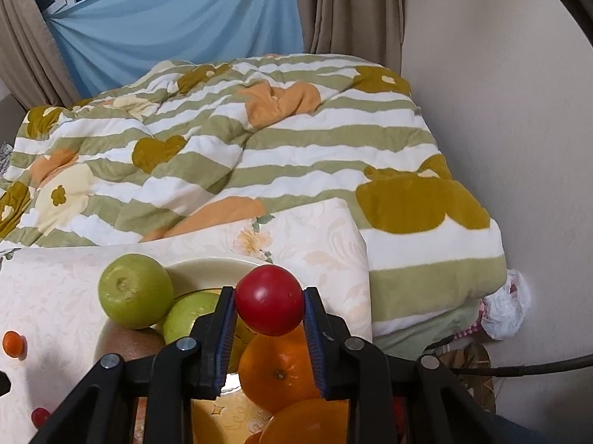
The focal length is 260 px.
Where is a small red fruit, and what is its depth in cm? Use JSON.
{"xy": [268, 295], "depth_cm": 10.4}
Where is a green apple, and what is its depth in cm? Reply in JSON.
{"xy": [136, 295], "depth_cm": 13.6}
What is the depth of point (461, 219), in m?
0.287
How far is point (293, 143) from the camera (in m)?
0.576
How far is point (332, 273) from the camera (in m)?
0.191
